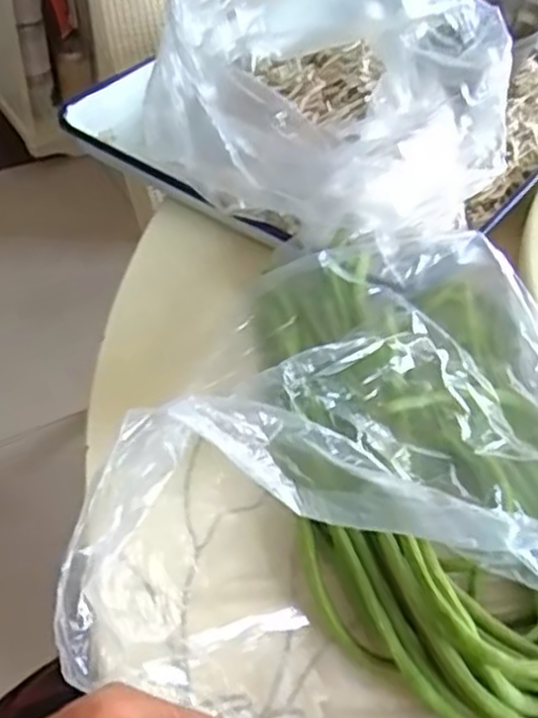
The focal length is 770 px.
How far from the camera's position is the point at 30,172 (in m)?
1.763

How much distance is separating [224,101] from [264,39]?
0.474 feet

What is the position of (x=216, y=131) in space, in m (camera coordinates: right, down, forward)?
(-0.034, -0.148, 0.508)

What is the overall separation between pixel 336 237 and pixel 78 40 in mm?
1447

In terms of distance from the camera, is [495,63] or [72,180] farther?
[72,180]

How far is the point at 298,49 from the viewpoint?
0.640m

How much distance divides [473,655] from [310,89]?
449mm

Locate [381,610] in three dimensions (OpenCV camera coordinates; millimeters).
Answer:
(53, 118, 353)

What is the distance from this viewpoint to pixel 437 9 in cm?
54.7

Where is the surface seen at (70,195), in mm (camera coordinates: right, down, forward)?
(-438, -360, 1714)

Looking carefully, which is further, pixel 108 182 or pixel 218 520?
pixel 108 182

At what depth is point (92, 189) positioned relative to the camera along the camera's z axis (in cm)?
170.8

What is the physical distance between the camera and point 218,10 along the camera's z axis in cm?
53.2

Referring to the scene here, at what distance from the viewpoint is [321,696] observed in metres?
0.361

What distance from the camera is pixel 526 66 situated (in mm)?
750

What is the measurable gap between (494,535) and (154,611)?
0.167 meters

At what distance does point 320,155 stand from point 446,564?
0.939 feet

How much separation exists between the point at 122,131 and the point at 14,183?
3.809 feet

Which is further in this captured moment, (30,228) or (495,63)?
(30,228)

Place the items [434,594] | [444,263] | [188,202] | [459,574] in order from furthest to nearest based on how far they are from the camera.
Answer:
[188,202]
[444,263]
[459,574]
[434,594]

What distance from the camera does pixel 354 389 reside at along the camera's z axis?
41.8 cm

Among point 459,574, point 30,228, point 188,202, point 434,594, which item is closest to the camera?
point 434,594

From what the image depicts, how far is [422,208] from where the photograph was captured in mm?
488
